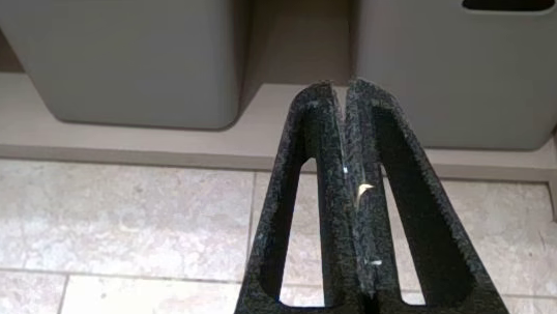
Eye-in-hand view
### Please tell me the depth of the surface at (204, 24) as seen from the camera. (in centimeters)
About 61.7 centimeters.

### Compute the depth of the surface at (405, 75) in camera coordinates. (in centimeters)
About 65.2 centimeters.

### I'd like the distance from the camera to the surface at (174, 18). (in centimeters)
About 61.0 centimeters.

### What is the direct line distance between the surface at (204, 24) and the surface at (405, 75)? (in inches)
About 7.9 inches.

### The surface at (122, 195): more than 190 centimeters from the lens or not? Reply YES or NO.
NO.

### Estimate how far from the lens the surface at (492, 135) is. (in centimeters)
About 74.2 centimeters.

